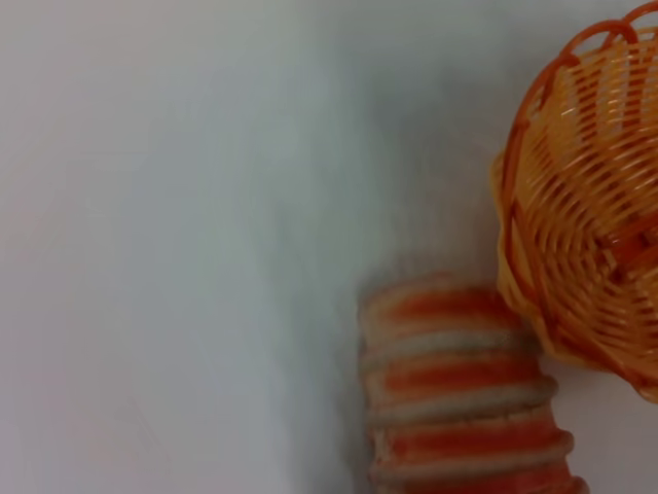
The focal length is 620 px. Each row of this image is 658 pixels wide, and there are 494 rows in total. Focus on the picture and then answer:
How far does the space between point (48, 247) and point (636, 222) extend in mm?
193

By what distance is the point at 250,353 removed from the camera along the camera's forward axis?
0.646 feet

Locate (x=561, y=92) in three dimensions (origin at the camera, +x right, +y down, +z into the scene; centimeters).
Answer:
(8.0, -5.3, 21.2)

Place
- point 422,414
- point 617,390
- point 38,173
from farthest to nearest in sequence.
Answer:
1. point 617,390
2. point 38,173
3. point 422,414

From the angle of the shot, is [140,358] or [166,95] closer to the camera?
[140,358]

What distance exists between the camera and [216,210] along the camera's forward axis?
207 millimetres

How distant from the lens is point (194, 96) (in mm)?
217

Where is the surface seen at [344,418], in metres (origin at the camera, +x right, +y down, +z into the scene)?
(0.007, 0.053, 0.198)

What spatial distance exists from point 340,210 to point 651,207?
0.108 m

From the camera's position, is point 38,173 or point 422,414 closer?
point 422,414

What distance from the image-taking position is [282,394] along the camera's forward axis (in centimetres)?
19.6

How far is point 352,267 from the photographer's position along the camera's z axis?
0.213m

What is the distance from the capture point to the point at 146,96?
21.3 centimetres

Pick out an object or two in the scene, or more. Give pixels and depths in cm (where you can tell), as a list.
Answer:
- basket (586, 206)
- bread (463, 402): 17.3 cm

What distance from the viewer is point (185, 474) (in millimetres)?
183

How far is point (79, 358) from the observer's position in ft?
0.606

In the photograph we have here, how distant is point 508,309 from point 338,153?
82mm

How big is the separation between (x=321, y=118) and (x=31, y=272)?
0.109 metres
